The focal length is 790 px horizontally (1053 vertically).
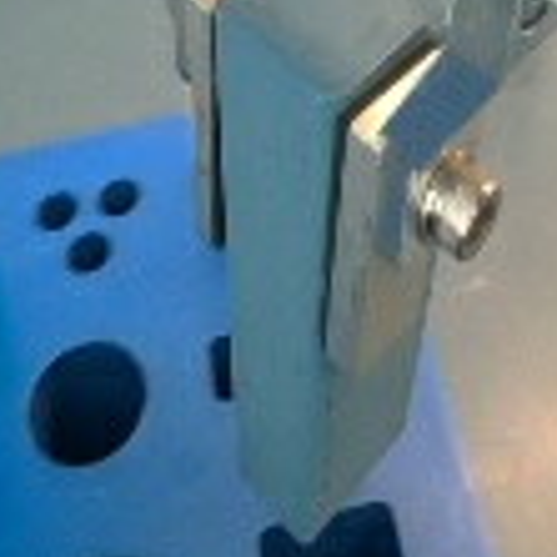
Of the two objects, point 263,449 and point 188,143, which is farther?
point 188,143

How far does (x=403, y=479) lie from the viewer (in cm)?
25.0

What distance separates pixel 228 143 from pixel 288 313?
27 millimetres

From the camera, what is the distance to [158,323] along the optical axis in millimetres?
294

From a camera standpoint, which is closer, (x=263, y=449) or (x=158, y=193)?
(x=263, y=449)

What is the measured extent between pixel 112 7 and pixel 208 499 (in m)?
0.333

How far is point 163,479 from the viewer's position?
255mm

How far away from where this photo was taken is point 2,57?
494 mm

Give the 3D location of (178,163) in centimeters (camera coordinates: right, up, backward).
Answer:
(-4.3, 3.6, -34.5)

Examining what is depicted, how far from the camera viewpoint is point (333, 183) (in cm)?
12.8

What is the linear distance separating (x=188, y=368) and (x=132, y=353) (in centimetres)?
2.2

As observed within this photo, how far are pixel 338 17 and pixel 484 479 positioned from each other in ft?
0.693

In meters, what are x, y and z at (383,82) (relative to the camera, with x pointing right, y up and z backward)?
(0.016, 0.022, -0.126)

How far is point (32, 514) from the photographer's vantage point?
0.250 m

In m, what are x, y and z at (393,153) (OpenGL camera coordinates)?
(0.017, 0.014, -0.119)

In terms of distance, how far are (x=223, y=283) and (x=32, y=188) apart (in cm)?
9.8

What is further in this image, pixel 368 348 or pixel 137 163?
pixel 137 163

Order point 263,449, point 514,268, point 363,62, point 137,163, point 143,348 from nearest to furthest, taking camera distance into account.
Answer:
point 363,62
point 263,449
point 143,348
point 137,163
point 514,268

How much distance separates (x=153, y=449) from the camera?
26.2cm

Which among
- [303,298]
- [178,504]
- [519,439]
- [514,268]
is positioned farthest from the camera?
[514,268]

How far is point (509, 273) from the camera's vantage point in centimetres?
36.8

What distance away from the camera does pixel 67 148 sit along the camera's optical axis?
0.356m

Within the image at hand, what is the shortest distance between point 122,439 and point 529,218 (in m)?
0.209
